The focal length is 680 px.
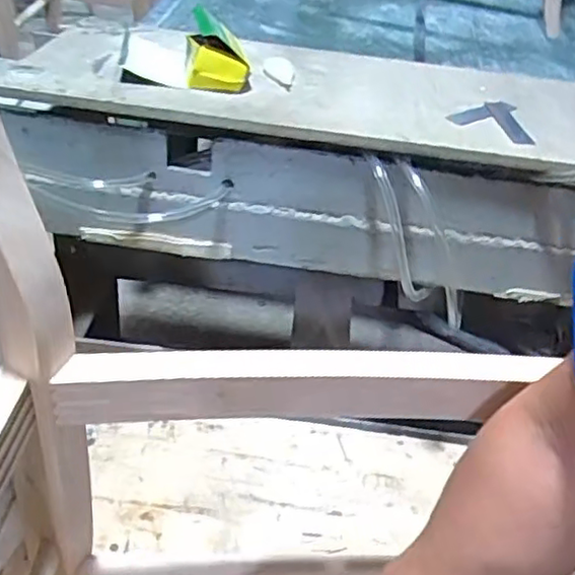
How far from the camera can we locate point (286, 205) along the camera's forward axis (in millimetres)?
731

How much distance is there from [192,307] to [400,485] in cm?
83.2

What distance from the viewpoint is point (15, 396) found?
1.329 feet

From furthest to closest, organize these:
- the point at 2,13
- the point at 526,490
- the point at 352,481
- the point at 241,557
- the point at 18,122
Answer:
the point at 2,13, the point at 352,481, the point at 241,557, the point at 18,122, the point at 526,490

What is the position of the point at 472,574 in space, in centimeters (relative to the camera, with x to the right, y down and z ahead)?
(10.9, 16.9, 41.2)

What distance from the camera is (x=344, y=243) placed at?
2.473 feet

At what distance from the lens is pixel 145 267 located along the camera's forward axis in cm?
106.9

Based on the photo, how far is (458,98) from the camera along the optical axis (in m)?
0.773

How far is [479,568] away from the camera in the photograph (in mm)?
408

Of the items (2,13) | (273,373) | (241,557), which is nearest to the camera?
(273,373)

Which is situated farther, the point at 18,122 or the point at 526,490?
the point at 18,122

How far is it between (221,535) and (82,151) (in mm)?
456

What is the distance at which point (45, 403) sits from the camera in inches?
16.60

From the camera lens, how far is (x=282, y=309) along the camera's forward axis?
1.560 m

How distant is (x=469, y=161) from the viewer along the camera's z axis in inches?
26.41

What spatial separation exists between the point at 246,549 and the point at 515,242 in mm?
452

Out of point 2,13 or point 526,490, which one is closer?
point 526,490

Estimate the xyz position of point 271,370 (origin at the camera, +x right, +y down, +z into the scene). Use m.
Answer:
(-0.010, 0.052, 0.432)

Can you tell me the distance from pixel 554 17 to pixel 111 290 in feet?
3.214

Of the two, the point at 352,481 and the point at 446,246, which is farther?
the point at 352,481

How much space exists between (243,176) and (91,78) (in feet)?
0.631

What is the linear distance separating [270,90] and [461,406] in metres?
0.431

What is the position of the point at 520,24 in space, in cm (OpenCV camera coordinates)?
(45.2, -51.0, 128.9)
